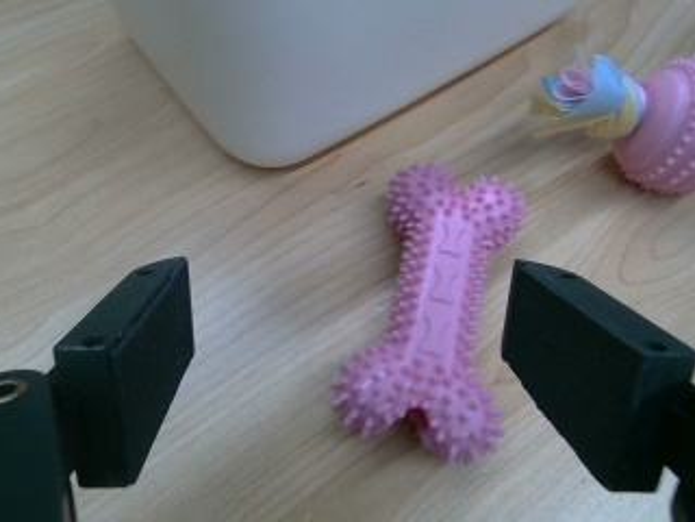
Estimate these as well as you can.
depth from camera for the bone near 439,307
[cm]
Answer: 17.4
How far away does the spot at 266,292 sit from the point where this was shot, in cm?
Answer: 20.3
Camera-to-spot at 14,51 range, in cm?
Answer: 26.1
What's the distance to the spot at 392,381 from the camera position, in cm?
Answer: 16.6
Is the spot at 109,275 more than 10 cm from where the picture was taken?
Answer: yes
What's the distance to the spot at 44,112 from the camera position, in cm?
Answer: 24.1
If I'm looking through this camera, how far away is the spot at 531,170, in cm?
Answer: 24.3
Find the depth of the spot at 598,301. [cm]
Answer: 8.6
